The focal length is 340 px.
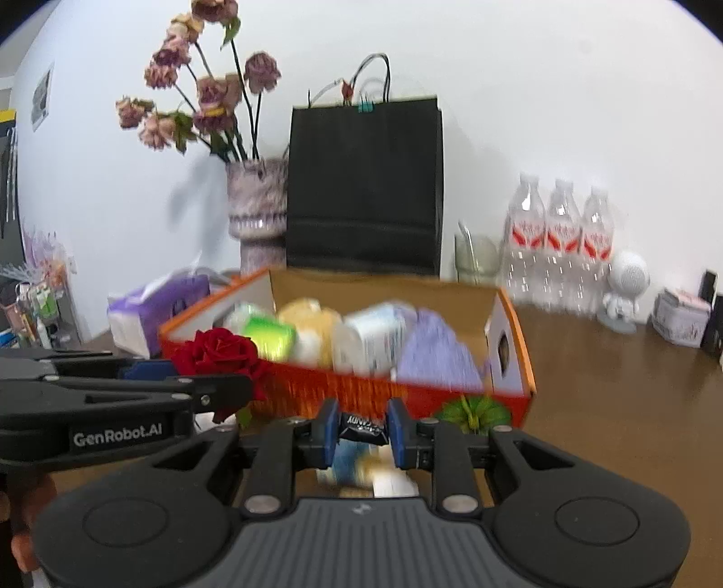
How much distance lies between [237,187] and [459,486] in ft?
1.954

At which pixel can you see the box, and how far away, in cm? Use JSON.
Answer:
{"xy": [316, 385], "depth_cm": 24.2}

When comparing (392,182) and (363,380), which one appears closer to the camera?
(363,380)

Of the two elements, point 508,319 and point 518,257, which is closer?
point 508,319

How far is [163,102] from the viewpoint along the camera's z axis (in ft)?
2.096

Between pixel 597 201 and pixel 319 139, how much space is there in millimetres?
459

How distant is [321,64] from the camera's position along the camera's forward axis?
0.499 m

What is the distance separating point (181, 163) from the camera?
70.0 cm

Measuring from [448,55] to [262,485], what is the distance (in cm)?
63.7

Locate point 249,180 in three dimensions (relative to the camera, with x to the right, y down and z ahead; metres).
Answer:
(-0.196, -0.252, 0.521)

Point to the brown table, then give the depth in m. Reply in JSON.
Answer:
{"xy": [610, 407], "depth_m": 0.276}

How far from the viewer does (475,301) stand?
40.6 cm

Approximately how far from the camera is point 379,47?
453mm

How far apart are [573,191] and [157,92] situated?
3.366 ft

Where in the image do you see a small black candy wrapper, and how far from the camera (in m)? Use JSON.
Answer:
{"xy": [360, 426], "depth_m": 0.129}

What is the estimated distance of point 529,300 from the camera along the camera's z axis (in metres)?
0.526

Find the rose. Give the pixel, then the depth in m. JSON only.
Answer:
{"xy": [217, 353], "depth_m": 0.170}

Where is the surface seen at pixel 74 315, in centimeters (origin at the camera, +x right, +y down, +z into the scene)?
(-150.6, -5.3, 128.4)

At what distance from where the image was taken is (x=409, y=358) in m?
0.281

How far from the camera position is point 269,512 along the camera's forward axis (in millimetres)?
53

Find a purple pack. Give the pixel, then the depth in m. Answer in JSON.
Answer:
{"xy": [434, 348], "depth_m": 0.302}

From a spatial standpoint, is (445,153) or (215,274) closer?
(445,153)
